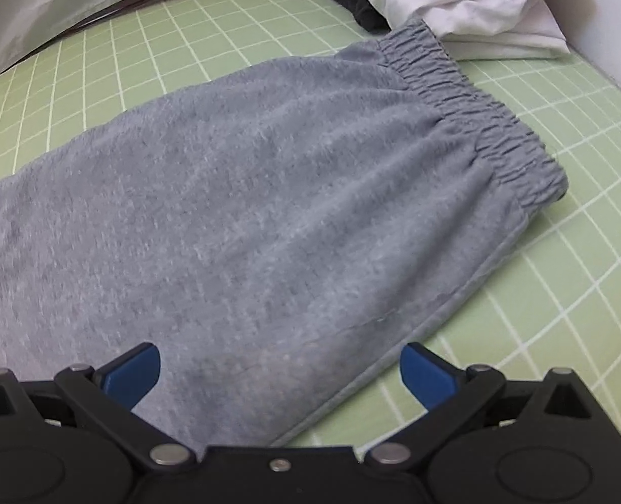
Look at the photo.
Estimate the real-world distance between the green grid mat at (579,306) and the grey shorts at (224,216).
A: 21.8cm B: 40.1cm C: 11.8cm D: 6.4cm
A: 21.8cm
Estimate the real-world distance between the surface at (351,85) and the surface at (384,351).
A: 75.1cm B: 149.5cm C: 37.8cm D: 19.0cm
D: 19.0cm
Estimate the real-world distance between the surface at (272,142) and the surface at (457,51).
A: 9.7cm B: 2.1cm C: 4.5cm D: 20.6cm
D: 20.6cm
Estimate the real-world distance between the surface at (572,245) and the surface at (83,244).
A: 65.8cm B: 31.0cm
B: 31.0cm
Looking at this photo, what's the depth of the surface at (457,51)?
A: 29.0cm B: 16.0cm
A: 29.0cm
